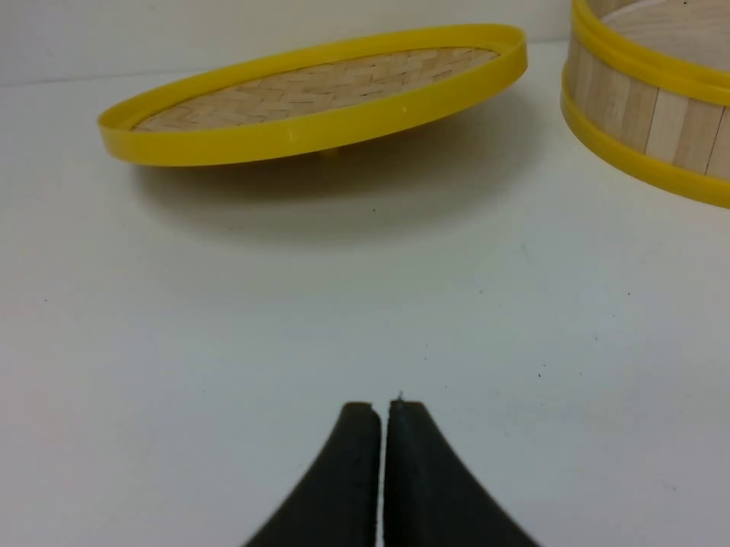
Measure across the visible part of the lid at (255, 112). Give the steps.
Actual size ≈ 20.2 cm
Opposite edges: (105, 145), (525, 53)
Size in pixels = √((525 − 105)² + (145 − 53)²) = 430 px
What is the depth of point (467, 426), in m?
0.248
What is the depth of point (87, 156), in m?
0.410
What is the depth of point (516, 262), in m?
0.320
